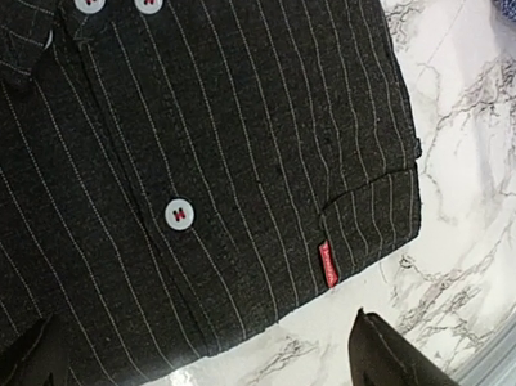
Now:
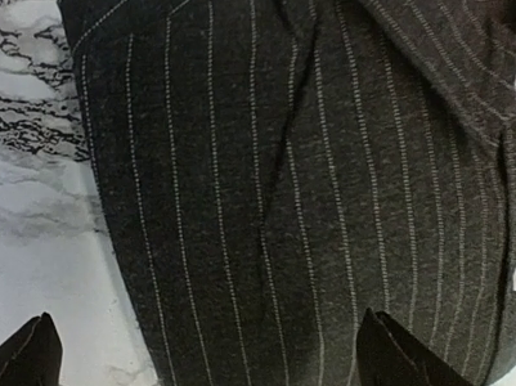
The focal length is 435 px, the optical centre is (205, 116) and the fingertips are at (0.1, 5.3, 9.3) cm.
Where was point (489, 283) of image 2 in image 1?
[120, 223]
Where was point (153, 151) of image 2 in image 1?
out of view
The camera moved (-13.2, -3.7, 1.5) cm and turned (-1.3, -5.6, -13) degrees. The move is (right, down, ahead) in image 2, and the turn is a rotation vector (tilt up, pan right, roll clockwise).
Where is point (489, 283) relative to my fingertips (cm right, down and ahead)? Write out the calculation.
In image 1: (120, 223)
Lens distortion: too large to triangulate
Estimated depth ~ 13.4 cm
Right of the camera ~ 10.9 cm
Down from the camera ~ 6.4 cm
From the fingertips = (right, down, depth) - fingertips = (10.9, 6.4, 13.4) - (0.1, 5.3, 9.3) = (10.8, 1.1, 4.1) cm
Between the fingers? no
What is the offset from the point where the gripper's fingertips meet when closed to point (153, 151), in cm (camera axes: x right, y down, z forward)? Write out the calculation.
In image 1: out of view, so can't triangulate
Estimated depth ~ 11.0 cm
Right of the camera = (x - centre x) * depth / focal length = (153 - 205) * 11.0 / 435 = -1.3 cm
Down from the camera = (y - centre y) * depth / focal length = (151 - 116) * 11.0 / 435 = 0.9 cm
From the fingertips = (right, down, depth) - fingertips = (-1.3, 0.9, 11.0) - (0.1, 5.3, 9.3) = (-1.4, -4.4, 1.7) cm
Between the fingers? no
